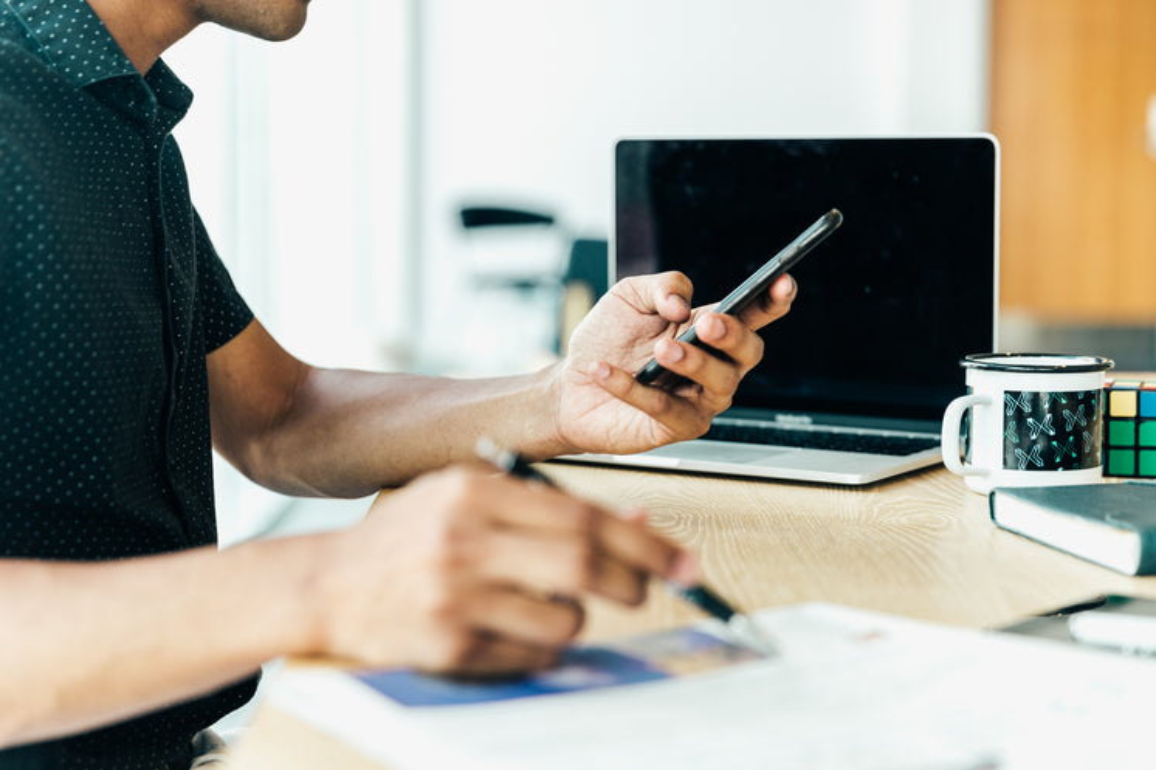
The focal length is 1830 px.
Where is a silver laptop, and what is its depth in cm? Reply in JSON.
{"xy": [846, 299], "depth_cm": 126.8}
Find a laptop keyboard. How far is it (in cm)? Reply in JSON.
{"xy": [822, 437], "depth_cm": 126.6}
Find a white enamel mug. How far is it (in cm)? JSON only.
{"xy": [1026, 420], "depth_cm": 105.8}
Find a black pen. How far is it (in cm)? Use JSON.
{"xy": [687, 594], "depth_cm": 79.9}
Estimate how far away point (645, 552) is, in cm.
77.9
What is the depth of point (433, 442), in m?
1.184
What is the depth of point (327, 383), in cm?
128.0
